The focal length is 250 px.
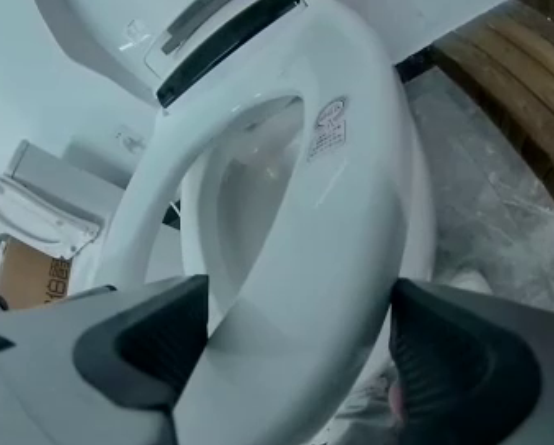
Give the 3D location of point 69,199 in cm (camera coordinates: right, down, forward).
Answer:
(-61.5, -3.6, 62.9)

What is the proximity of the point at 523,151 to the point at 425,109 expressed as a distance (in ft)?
0.979

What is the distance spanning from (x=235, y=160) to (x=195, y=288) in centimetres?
40.6

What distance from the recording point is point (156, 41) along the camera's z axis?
0.350 meters

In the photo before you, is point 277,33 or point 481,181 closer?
point 277,33

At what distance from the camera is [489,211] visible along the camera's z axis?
450 mm

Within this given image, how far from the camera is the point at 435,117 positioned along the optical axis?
568mm

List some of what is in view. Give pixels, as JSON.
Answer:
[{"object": "seat", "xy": [333, 206]}]

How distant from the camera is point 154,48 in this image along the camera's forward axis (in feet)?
1.192

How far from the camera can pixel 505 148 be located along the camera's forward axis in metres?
0.439

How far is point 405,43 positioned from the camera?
52.0 centimetres

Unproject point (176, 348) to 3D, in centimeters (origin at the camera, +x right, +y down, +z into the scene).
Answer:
(-3.2, 4.1, 7.6)

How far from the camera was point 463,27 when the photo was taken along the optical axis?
0.454 meters

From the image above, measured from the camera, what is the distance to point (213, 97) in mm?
342

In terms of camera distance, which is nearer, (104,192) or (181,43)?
(181,43)

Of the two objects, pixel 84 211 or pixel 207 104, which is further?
pixel 84 211

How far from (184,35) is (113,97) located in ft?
1.126

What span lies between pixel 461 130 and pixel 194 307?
71.5cm
